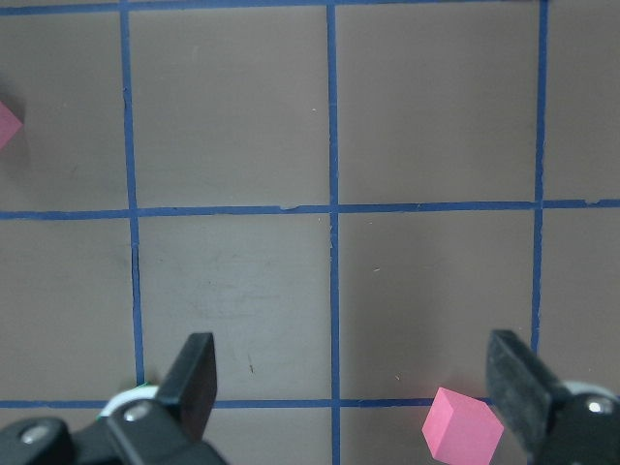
what depth is the surface at (587, 224) at
Roughly is fine. -> 21 inches.
Give the depth of the surface at (276, 326) relative to the camera. Roughly is fine. -> 21 inches.
Could you estimate how far the surface at (211, 331) is from the camera? Roughly is fine. -> 21 inches.
How far from the surface at (192, 100) is the surface at (513, 158)? Roughly is fine. -> 15 inches.
does the surface at (192, 100) sit further than 11 inches away from the lens
Yes or no? -> Yes.
Would you say the surface at (513, 158) sits under 50 inches away from the camera? Yes or no? -> Yes.
How far from the camera would you say the surface at (30, 395) is? Roughly is fine. -> 22 inches.
How far from the camera would you say the surface at (115, 223) is? Roughly is fine. -> 21 inches.
